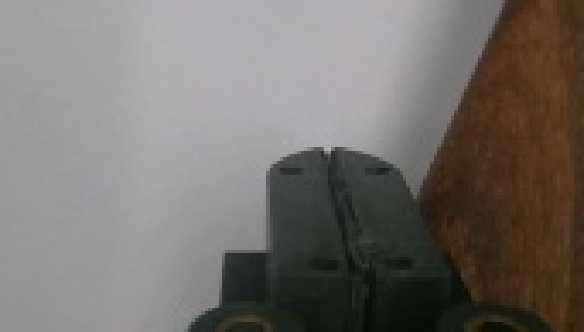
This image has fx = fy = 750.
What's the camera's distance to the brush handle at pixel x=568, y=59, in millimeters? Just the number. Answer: 107
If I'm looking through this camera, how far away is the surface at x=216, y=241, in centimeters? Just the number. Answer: 12.3
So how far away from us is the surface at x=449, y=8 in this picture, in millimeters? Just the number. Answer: 133
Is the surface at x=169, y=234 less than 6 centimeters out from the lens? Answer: Nope
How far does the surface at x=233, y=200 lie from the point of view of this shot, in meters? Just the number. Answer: 0.125
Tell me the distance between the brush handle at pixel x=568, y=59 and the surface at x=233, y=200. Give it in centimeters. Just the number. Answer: 5.6
